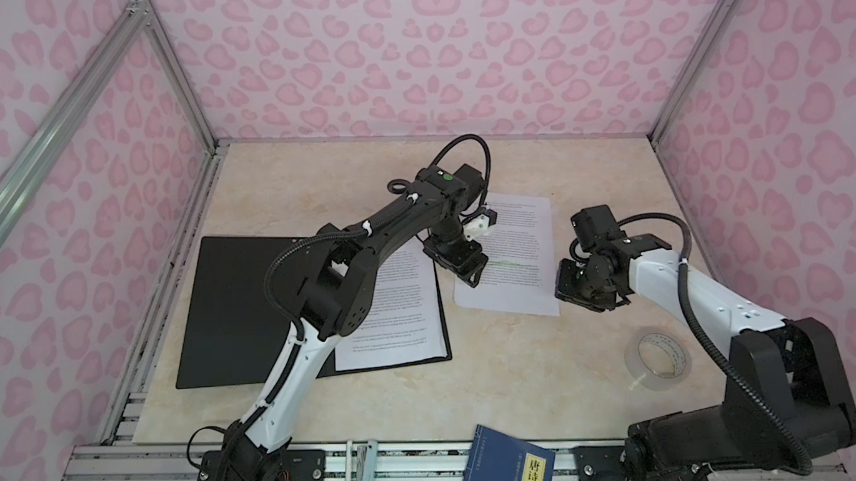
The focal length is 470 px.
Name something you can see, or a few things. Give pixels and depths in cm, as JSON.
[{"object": "clear tape roll", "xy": [648, 365], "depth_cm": 82.2}]
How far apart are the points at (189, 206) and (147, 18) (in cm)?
44.0
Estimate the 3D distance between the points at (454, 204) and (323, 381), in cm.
41.0
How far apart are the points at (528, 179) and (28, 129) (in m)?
0.973
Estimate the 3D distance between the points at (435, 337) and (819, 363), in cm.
57.3
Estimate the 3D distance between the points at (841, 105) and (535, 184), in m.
0.564
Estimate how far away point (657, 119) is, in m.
1.223
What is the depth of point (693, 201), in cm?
113.9
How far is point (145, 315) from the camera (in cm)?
97.2
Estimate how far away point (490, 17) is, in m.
1.008
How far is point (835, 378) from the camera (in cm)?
44.2
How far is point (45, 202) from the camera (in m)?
0.728
